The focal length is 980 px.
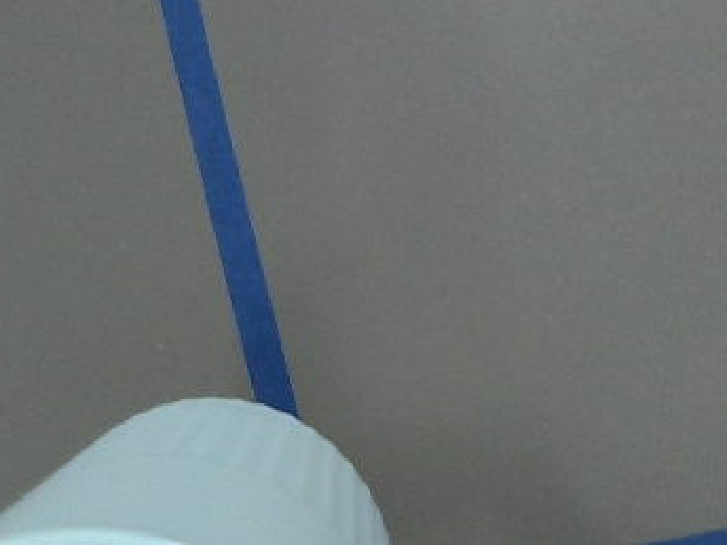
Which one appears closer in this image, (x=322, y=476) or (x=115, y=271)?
(x=322, y=476)

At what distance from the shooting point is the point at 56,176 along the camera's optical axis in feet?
0.822

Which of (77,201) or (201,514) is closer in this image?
(201,514)

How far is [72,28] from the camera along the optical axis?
24.8cm

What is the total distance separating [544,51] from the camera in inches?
9.49

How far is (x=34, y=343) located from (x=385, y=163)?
0.102m

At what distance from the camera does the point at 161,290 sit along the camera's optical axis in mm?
250

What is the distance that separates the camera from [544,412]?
0.246m

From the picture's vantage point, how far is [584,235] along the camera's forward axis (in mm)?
243

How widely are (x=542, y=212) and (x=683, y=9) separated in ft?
0.198

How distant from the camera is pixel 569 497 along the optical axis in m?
0.247

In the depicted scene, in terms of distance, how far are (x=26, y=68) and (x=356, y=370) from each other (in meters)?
0.116

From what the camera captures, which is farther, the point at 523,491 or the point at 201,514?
the point at 523,491

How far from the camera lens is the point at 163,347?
251mm

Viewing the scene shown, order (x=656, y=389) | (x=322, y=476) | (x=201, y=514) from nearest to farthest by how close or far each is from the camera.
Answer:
1. (x=201, y=514)
2. (x=322, y=476)
3. (x=656, y=389)

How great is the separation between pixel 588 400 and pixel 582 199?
0.161 ft

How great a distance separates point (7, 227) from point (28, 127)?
27 millimetres

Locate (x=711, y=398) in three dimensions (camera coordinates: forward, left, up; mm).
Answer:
(243, -84, -30)

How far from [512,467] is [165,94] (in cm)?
12.8

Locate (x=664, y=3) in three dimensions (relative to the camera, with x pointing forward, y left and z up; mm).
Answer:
(239, -74, 66)

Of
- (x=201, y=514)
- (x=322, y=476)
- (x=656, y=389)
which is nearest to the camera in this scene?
(x=201, y=514)

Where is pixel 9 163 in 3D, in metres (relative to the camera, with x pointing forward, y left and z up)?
(0.251, 0.093, 0.028)

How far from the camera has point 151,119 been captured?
0.248 metres
